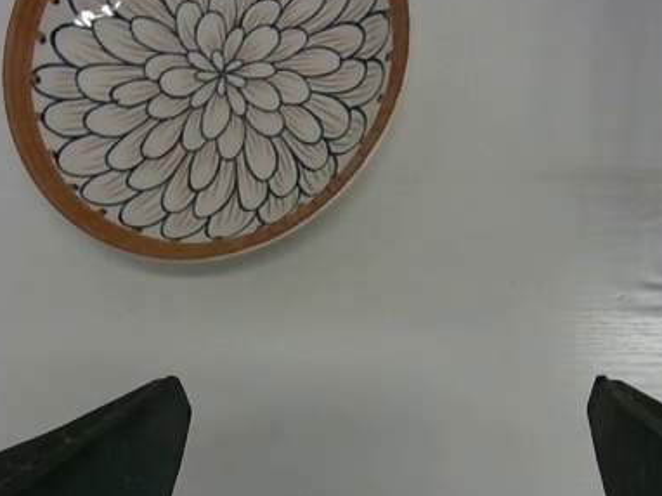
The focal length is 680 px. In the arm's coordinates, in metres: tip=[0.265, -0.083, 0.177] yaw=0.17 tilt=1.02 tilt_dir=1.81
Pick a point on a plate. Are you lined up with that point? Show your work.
Plate: pixel (207, 49)
Spot straight below the gripper: (443, 403)
Offset right in the picture ≈ -0.117 m
Offset up in the picture ≈ 0.180 m
Picture right, in the arm's axes = (cos(yaw), sin(yaw)) = (cos(0.17), sin(0.17)) = (0.986, 0.169)
Picture up, in the arm's axes = (-sin(yaw), cos(yaw)) = (-0.169, 0.986)
Move = offset right * picture right + offset up * picture up = -0.117 * (0.986, 0.169) + 0.180 * (-0.169, 0.986) = (-0.146, 0.158) m
Goal = tip + move = (0.265, -0.083) + (-0.146, 0.158) = (0.119, 0.075) m
Length of the move = sqrt((-0.146)^2 + 0.158^2) = 0.215 m
Lined up (within 0.02 m)? 0.215 >= 0.02, so no
